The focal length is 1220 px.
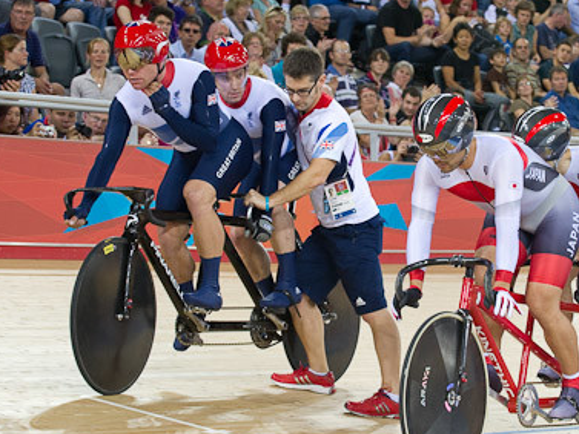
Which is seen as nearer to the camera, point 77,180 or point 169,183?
point 169,183

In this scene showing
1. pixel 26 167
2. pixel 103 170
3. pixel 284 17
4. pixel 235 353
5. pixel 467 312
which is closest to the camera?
pixel 467 312

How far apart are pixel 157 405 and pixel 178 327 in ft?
1.39

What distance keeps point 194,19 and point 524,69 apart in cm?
445

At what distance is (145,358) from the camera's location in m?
5.86

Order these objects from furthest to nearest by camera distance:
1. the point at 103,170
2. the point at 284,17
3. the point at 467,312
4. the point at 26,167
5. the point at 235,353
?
the point at 284,17, the point at 26,167, the point at 235,353, the point at 103,170, the point at 467,312

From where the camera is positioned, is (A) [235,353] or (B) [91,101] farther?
(B) [91,101]

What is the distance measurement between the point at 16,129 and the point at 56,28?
4.56 ft

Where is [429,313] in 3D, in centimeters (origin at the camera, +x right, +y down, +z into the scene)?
(100, 70, 877)

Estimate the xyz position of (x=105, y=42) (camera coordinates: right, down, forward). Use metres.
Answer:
(-1.49, -1.42, 9.90)

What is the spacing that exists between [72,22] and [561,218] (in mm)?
6682

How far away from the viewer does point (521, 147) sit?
16.0 feet

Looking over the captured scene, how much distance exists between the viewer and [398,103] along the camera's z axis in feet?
39.0

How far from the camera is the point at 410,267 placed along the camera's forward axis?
461 cm

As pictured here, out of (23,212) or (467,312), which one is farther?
(23,212)

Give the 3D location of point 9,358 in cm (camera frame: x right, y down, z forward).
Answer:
(-142, 72, 633)

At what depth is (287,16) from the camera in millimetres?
12264

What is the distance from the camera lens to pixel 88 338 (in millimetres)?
5514

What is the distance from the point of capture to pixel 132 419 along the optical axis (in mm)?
5307

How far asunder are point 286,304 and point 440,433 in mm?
1544

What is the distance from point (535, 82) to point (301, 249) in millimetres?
7690

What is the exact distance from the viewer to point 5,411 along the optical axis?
525 centimetres

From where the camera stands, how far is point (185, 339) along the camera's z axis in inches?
231
